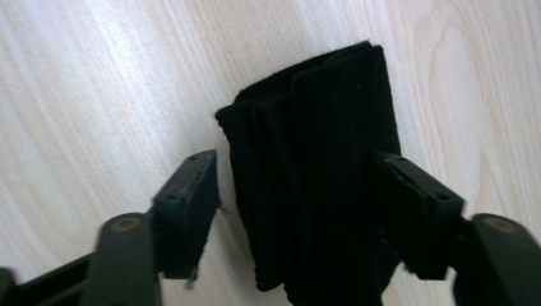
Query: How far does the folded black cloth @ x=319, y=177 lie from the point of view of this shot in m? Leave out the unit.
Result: 0.087
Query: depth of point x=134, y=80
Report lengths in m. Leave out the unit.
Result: 0.115
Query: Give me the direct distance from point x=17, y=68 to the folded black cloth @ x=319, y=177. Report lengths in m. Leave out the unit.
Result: 0.124
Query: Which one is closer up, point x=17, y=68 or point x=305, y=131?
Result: point x=305, y=131
